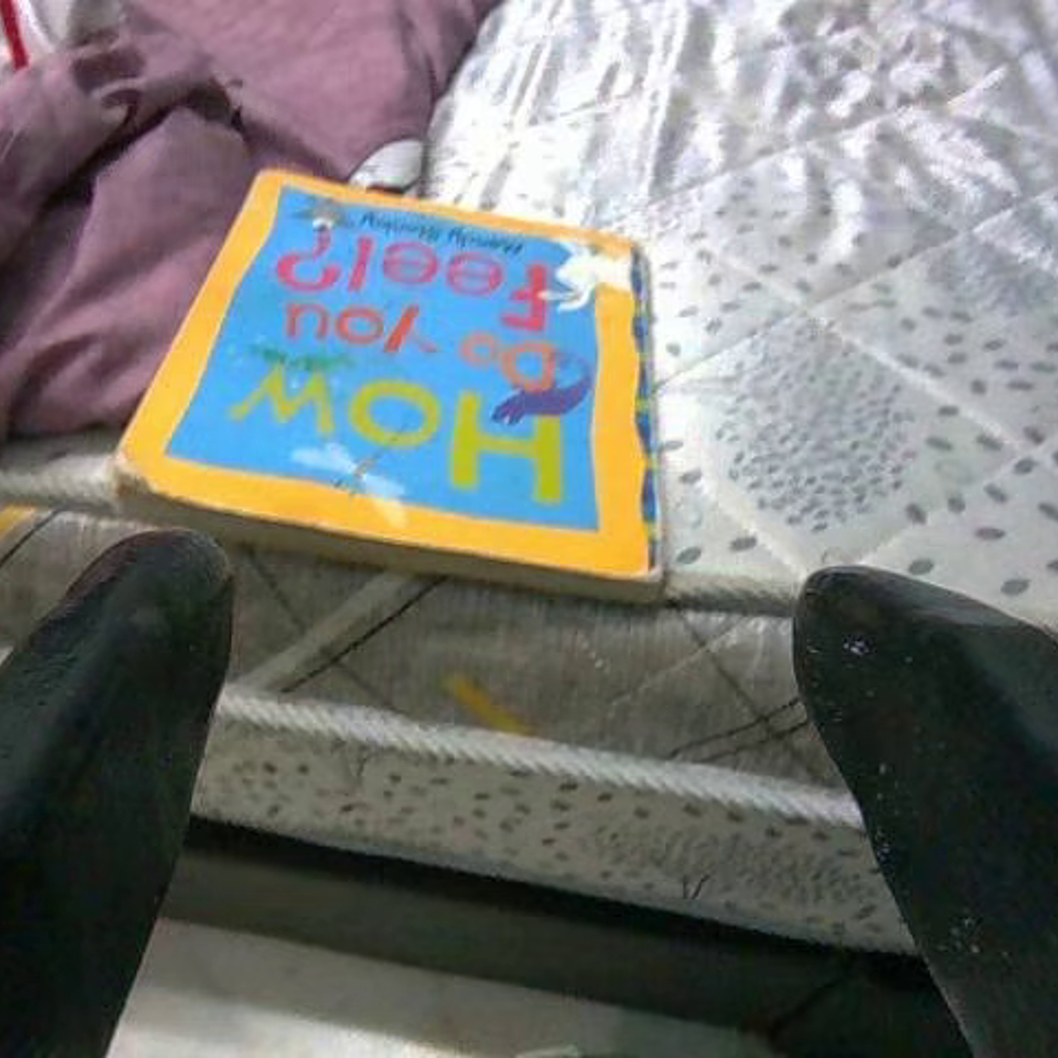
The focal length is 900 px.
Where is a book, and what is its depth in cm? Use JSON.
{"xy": [411, 378], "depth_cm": 31.0}
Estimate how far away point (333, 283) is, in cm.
33.8
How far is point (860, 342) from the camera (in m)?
0.343
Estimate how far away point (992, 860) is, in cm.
6.7
